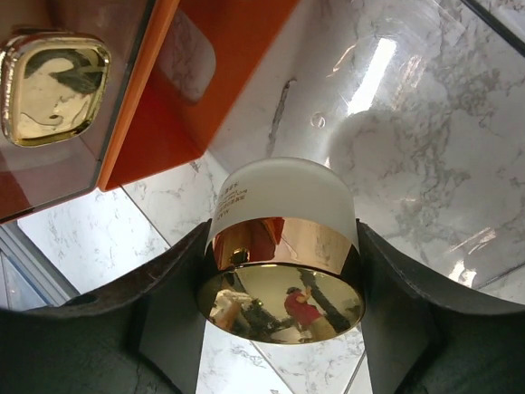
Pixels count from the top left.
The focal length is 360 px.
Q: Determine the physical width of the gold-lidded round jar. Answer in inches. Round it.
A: 2 inches
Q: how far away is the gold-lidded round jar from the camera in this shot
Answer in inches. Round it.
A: 4 inches
